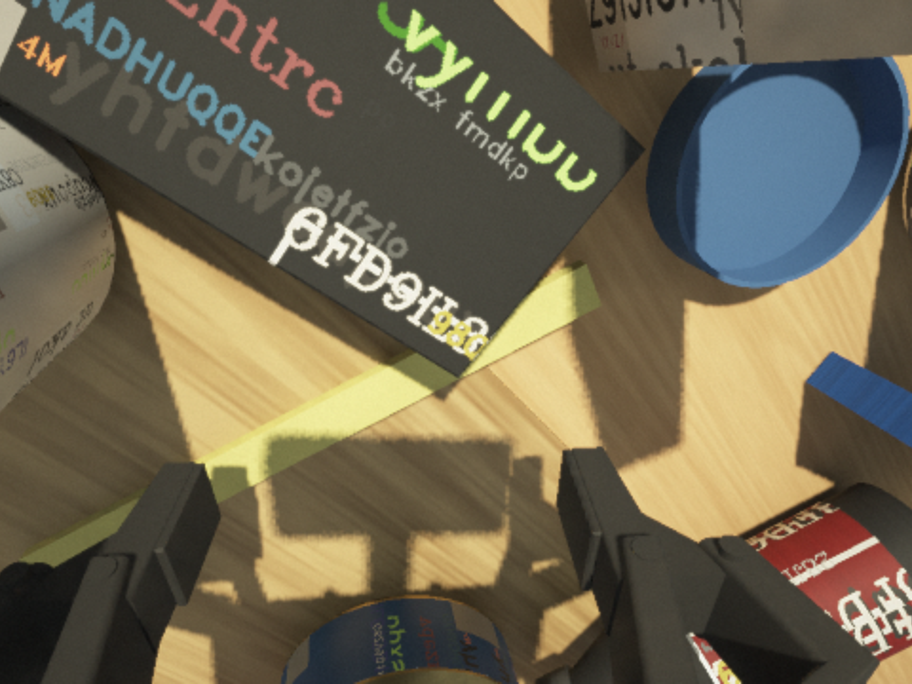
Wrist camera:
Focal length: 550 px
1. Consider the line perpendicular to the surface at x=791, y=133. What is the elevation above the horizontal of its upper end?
approx. 90 degrees
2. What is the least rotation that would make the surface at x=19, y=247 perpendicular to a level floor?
approx. 0 degrees
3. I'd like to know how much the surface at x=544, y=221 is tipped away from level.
approx. 0 degrees
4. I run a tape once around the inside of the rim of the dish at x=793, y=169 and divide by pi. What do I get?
approx. 2.3 inches
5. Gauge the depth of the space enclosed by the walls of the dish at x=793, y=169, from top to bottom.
approx. 0.4 inches
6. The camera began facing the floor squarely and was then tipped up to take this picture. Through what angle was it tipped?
approx. 28 degrees
